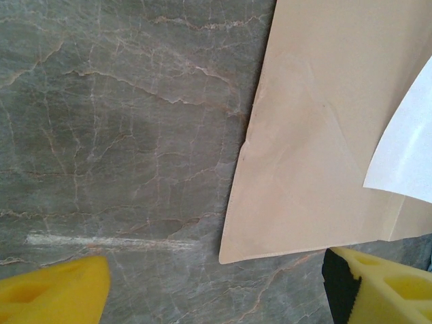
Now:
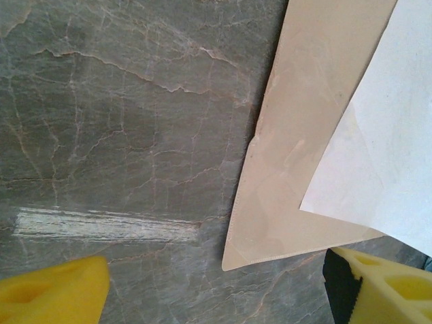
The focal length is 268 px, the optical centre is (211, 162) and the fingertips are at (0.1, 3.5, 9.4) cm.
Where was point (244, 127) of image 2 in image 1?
[236, 133]
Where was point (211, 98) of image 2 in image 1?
[206, 108]
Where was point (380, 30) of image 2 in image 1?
[357, 49]
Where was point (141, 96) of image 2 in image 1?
[147, 107]
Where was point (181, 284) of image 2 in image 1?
[182, 275]
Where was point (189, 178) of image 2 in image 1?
[188, 177]
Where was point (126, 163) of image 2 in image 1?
[134, 163]
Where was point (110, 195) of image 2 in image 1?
[121, 189]
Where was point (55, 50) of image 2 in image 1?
[80, 70]
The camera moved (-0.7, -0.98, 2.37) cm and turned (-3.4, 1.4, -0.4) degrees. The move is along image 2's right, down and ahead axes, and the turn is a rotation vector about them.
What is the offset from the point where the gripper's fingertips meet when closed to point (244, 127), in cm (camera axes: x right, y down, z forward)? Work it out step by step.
Same point in image 1: (236, 133)
Lens distortion: small
With the camera's turn undone = (236, 133) rotated by (3.4, -1.4, 0.4) degrees = (230, 117)
Parallax in x = 230 - 244 = -14 px
Pixels from centre = 230 - 211 = 19 px
Depth = (focal length * move right - pixels from centre * move ahead) / parallax = (268 * (-0.7) - 19 * 2.37) / (-14) = (-187.6 - 45.03) / (-14) = -232.63 / (-14) = 16.6 cm
Right of the camera = (x - centre x) * depth / focal length = (244 - 211) * 16.6 / 268 = 2.0 cm
Down from the camera = (y - centre y) * depth / focal length = (127 - 162) * 16.6 / 268 = -2.2 cm
Offset = (right, down, depth) - fingertips = (2.0, -2.2, 16.6) - (0.1, 3.5, 9.4) = (1.9, -5.7, 7.2) cm
Would closing now pinch that exact spot? no
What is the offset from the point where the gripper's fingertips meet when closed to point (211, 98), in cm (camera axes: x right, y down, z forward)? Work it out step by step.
Same point in image 1: (206, 108)
Lens distortion: small
With the camera's turn undone = (206, 108) rotated by (3.4, -1.4, 0.4) degrees = (200, 91)
Parallax in x = 200 - 211 = -11 px
Pixels from centre = 200 - 211 = -11 px
Depth = (focal length * move right - pixels from centre * move ahead) / parallax = (268 * (-0.7) - (-11) * 2.37) / (-11) = (-187.6 - (-26.07)) / (-11) = -161.53 / (-11) = 14.7 cm
Right of the camera = (x - centre x) * depth / focal length = (211 - 211) * 14.7 / 268 = 0.0 cm
Down from the camera = (y - centre y) * depth / focal length = (98 - 162) * 14.7 / 268 = -3.5 cm
Offset = (right, down, depth) - fingertips = (0.0, -3.5, 14.7) - (0.1, 3.5, 9.4) = (-0.1, -7.0, 5.3) cm
Would closing now pinch that exact spot? no
